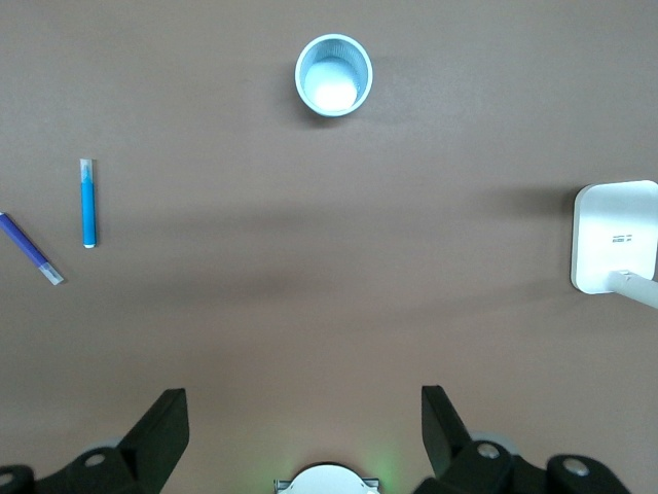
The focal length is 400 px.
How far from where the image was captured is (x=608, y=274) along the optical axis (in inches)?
23.63

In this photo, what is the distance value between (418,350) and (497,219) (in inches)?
9.45

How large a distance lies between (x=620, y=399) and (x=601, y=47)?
560mm

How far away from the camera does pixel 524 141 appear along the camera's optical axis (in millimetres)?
569

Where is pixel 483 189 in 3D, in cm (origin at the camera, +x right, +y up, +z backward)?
(22.4, 8.7, -58.5)

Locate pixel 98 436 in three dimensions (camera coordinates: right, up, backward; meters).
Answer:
(-0.406, -0.327, -0.686)

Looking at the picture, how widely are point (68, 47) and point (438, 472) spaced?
2.185 feet

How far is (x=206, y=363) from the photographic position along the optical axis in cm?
65.2

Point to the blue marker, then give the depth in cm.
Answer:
(87, 202), 57.5 cm

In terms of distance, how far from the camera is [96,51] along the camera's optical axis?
0.538 meters

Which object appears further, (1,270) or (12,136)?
(1,270)

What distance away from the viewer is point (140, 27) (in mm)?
531

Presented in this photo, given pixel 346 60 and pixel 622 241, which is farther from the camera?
pixel 622 241

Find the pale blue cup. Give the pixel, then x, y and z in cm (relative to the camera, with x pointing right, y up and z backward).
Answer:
(332, 73), at (0.1, 24.0, -54.5)

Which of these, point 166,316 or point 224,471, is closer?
point 166,316

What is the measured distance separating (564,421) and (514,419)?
0.088 meters

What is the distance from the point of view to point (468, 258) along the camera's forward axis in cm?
61.0

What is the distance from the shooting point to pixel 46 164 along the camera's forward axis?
57.4cm

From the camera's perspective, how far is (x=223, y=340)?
2.105ft
